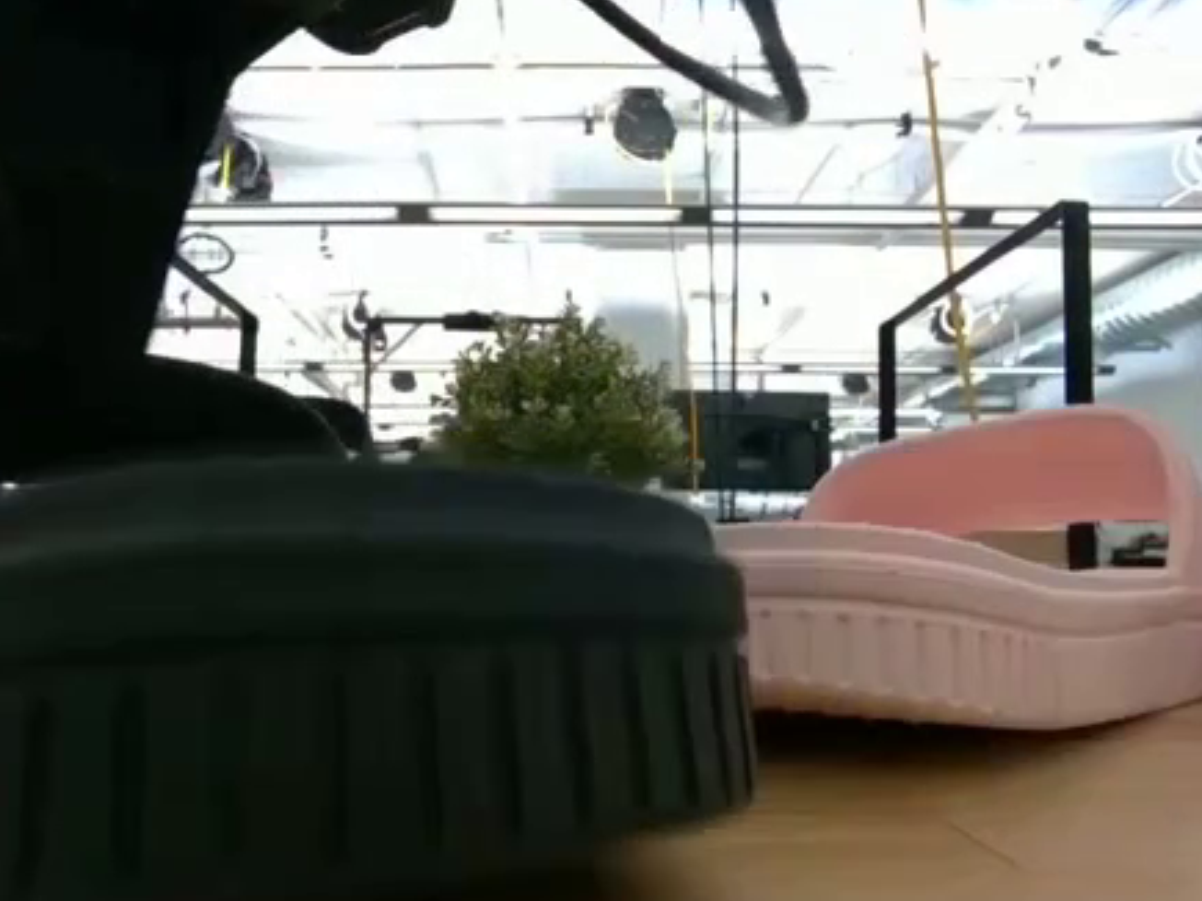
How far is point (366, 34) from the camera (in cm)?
21.9
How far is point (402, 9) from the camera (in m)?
0.204
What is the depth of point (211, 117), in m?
0.147
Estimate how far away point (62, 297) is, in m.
0.143
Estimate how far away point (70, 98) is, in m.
0.136
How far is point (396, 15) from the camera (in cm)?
20.7
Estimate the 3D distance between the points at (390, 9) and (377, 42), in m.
0.014
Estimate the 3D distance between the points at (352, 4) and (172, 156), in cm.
8.5
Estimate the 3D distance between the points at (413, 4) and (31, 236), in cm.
10.5
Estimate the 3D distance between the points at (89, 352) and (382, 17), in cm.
11.1
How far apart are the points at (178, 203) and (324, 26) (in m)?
0.095
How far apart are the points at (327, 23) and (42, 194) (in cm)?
10.9
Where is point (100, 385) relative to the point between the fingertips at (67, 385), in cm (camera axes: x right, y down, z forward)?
1.4, 0.1, -1.6
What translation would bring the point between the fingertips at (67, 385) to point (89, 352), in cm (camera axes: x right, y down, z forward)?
1.4, -0.4, -1.9
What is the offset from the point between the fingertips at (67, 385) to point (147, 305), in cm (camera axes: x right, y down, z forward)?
2.2, -1.2, -1.6
